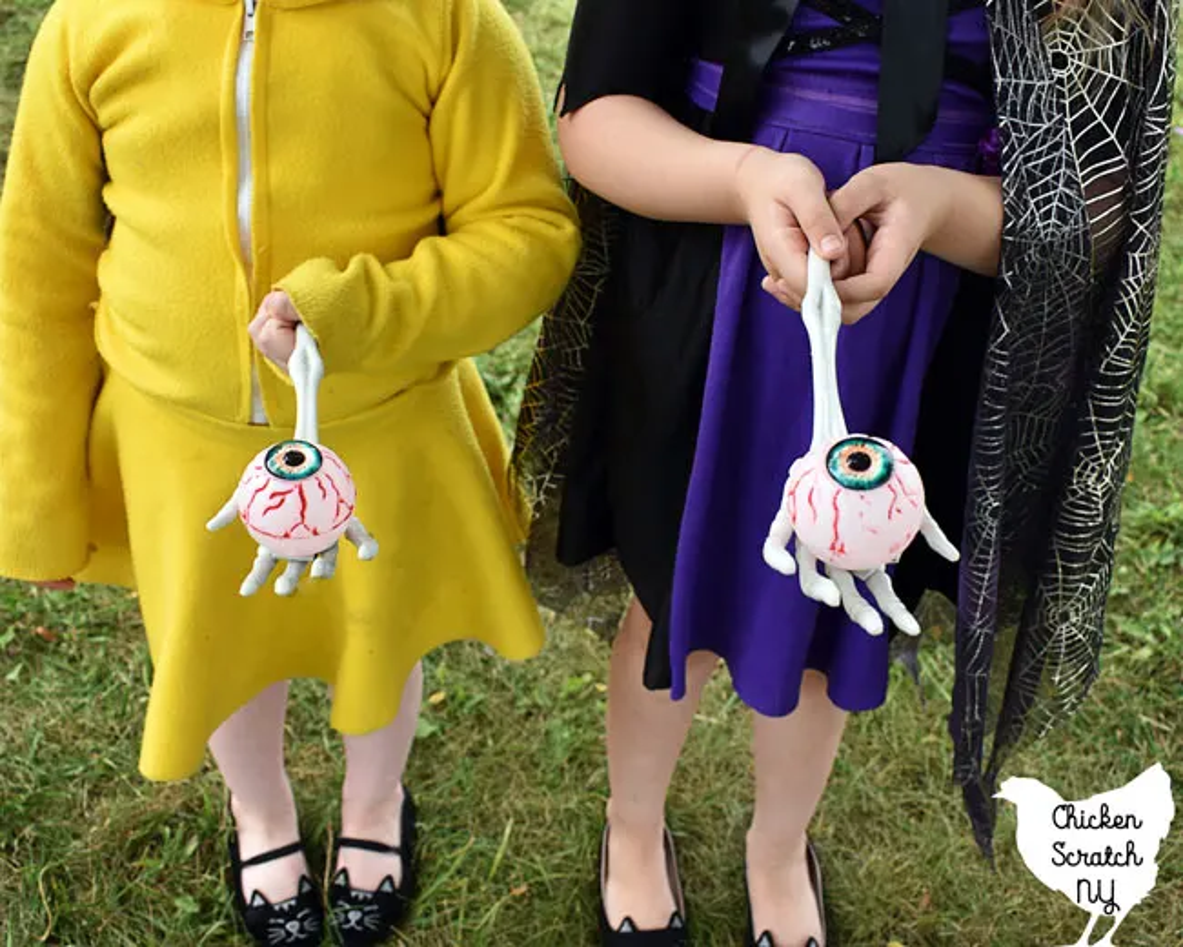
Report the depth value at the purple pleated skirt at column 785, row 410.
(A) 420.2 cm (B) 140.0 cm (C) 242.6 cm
B
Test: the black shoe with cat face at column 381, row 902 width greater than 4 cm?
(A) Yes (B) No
A
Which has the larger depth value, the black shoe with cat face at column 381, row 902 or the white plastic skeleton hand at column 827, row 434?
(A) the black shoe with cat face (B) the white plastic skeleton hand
A
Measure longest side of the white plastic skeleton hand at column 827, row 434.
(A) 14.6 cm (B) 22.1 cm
B
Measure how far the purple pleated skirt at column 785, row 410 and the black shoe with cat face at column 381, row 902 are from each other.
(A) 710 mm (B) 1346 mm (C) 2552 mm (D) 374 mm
A
